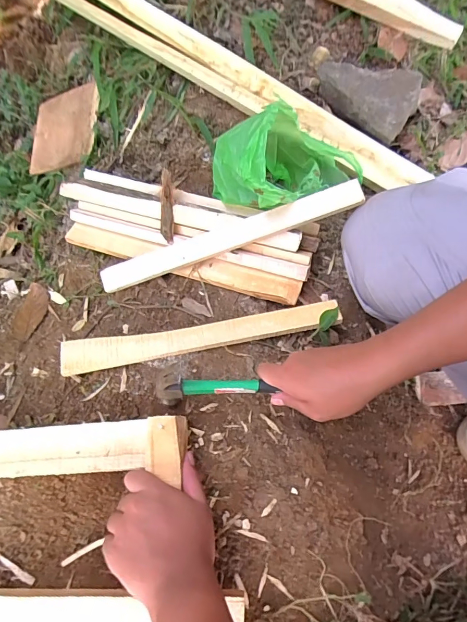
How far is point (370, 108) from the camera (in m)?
0.629
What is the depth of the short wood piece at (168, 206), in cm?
59.3
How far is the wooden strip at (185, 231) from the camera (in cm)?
60.2
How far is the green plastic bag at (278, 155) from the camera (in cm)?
57.2
